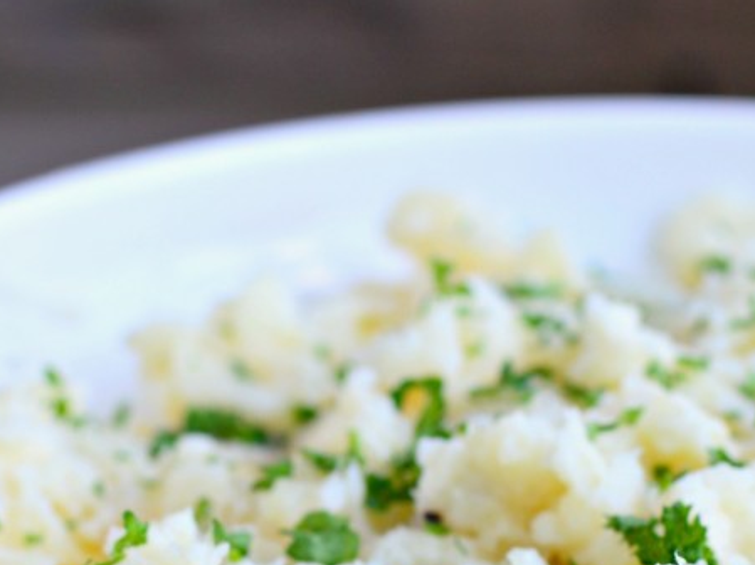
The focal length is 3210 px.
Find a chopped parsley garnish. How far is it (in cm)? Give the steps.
Position in the image: (666, 537)
Edges: (607, 525), (710, 545)
Size in the image = sqrt((710 - 607)^2 + (545 - 525)^2) = 105 px
True size ≈ 1.1 cm
Depth = focal length * true size / size in the image = 3210 * 1.1 / 105 = 33.6 cm
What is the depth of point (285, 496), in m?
0.363
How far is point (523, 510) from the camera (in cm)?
35.4
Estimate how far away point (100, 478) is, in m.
0.378
